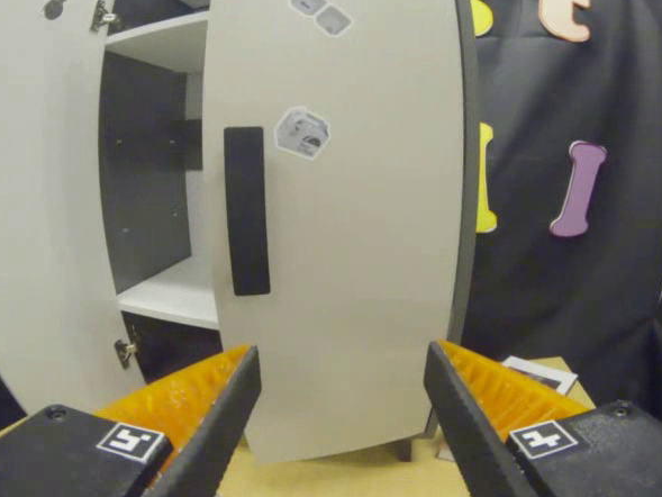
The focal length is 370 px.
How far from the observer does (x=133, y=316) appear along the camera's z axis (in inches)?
21.52

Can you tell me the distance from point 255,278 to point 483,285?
2.626 feet

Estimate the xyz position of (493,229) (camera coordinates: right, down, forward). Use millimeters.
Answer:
(423, -46, 865)

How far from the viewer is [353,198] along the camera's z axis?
0.308 metres

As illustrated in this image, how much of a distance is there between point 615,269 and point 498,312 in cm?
39.5

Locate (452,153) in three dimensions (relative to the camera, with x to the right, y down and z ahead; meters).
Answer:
(0.117, -0.101, 0.320)

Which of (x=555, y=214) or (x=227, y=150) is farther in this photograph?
(x=555, y=214)

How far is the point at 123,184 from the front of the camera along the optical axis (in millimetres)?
507

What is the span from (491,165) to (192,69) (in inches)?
29.10

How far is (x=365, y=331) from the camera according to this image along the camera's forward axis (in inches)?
13.96

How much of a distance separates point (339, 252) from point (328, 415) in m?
0.229

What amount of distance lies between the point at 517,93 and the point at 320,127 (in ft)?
2.467

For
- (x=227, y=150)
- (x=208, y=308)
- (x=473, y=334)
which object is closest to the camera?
(x=227, y=150)

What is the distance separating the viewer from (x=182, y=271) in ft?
2.124

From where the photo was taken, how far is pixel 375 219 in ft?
1.050

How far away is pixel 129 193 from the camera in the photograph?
528 mm

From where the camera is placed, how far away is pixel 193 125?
65.8 centimetres

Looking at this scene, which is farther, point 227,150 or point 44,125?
point 44,125

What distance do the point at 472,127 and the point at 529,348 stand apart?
0.952 metres

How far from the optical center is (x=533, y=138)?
770 mm

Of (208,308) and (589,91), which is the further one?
(589,91)

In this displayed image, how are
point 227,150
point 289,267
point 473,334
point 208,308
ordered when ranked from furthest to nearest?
point 473,334 → point 208,308 → point 289,267 → point 227,150

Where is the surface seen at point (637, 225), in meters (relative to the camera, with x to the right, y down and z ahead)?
(0.880, -0.041, 0.750)
